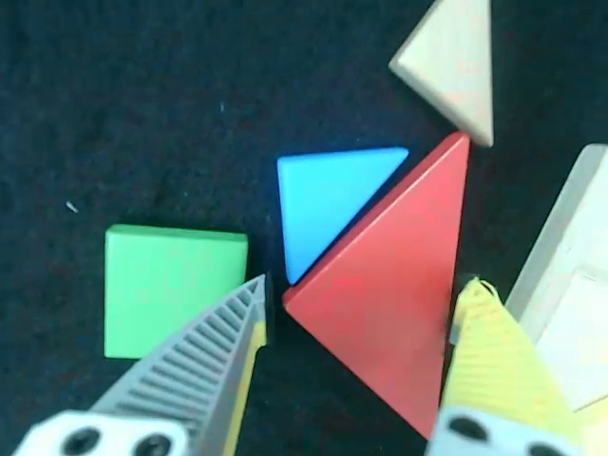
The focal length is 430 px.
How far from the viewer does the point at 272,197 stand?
0.384 feet

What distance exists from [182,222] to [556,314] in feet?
0.369

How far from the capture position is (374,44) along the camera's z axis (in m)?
0.110

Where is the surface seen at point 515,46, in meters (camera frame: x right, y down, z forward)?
(0.056, -0.048, 0.113)

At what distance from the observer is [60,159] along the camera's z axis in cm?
11.0

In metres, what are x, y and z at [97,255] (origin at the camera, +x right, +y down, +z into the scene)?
(-0.056, 0.007, 0.117)

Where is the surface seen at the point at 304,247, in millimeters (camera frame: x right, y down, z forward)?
(0, 5, 114)

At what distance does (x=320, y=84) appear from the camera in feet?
0.366

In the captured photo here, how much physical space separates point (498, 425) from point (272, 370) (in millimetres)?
71

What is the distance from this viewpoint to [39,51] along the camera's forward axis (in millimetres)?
104

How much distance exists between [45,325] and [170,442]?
0.071 m

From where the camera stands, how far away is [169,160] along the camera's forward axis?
4.43 inches

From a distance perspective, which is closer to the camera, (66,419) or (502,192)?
(66,419)

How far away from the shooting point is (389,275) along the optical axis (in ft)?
0.372

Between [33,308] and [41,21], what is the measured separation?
0.074 m

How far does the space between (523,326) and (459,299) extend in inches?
1.13

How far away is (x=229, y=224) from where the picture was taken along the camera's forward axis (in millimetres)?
118

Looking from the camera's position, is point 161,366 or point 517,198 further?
point 517,198

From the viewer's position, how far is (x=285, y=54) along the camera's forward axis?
10.9cm

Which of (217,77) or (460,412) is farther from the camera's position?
(217,77)

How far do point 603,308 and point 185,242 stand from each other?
0.409 feet
